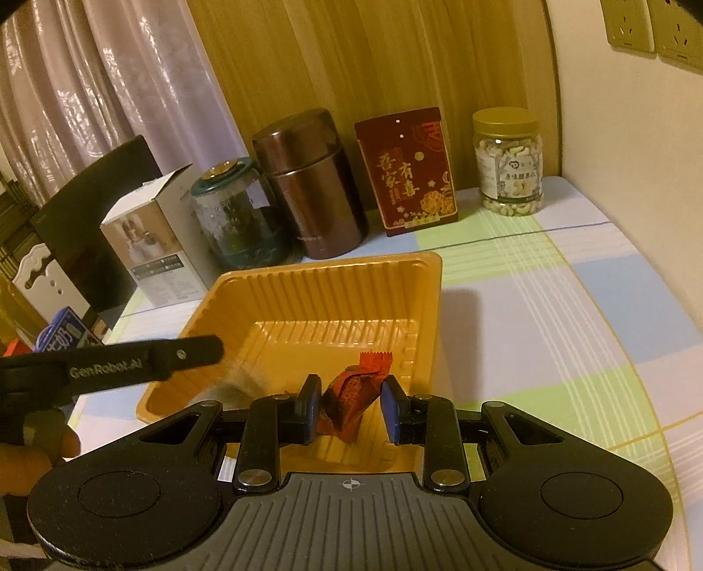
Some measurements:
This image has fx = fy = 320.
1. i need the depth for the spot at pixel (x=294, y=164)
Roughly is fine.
From the viewpoint of this photo, the spot at pixel (x=294, y=164) is 15 inches away.
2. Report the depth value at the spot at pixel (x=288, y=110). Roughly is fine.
From where the picture was taken, the spot at pixel (x=288, y=110) is about 16 inches away.
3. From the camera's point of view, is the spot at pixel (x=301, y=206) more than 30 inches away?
No
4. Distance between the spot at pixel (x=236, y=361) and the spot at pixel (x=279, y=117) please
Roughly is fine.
Taking depth into account, the spot at pixel (x=236, y=361) and the spot at pixel (x=279, y=117) are 14 inches apart.
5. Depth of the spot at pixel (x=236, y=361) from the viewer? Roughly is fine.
The camera sees the spot at pixel (x=236, y=361) at a depth of 15 inches.
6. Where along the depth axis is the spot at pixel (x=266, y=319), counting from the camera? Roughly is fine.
The distance between the lens and the spot at pixel (x=266, y=319) is 16 inches.
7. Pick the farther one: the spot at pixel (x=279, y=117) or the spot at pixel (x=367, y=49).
Of the spot at pixel (x=279, y=117) and the spot at pixel (x=367, y=49), the one with the larger depth is the spot at pixel (x=279, y=117).
